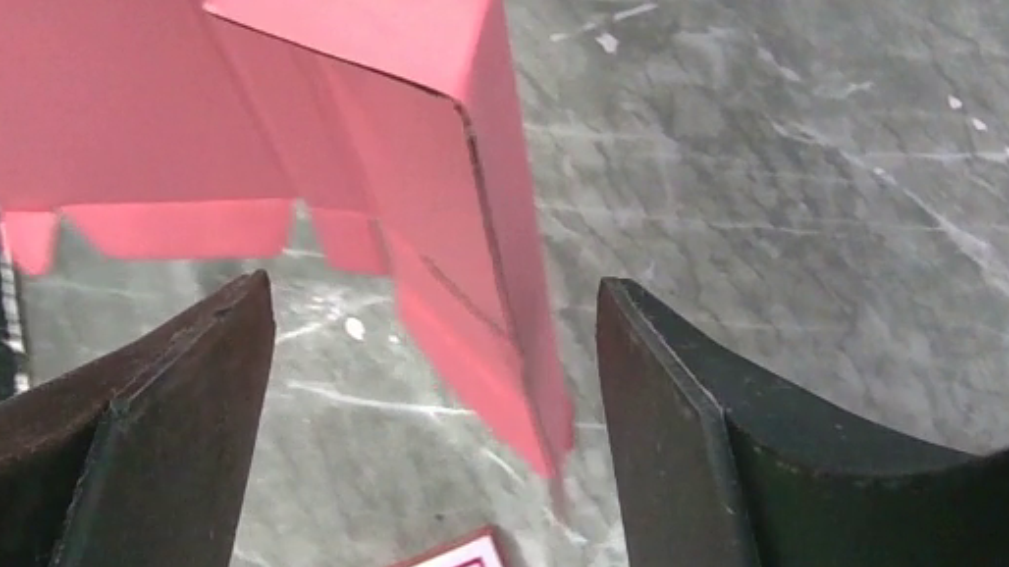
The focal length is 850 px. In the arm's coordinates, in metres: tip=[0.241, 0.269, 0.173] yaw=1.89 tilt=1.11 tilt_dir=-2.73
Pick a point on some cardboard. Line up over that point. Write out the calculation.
Cardboard: pixel (201, 50)
Where the gripper would land: (540, 347)
Gap right in the picture ≈ -0.054 m
Gap up in the picture ≈ 0.055 m
Picture right, in the arm's axes = (cos(yaw), sin(yaw)) = (cos(1.89), sin(1.89)) = (-0.314, 0.949)
Picture up, in the arm's axes = (-sin(yaw), cos(yaw)) = (-0.949, -0.314)
Move = gap right × picture right + gap up × picture up = -0.054 × (-0.314, 0.949) + 0.055 × (-0.949, -0.314) = (-0.035, -0.069) m
Goal = tip + move = (0.241, 0.269) + (-0.035, -0.069) = (0.206, 0.200) m
Length of the move = √((-0.035)² + (-0.069)²) = 0.077 m
Already lined up (within 0.02 m)? 0.077 ≥ 0.02, so no
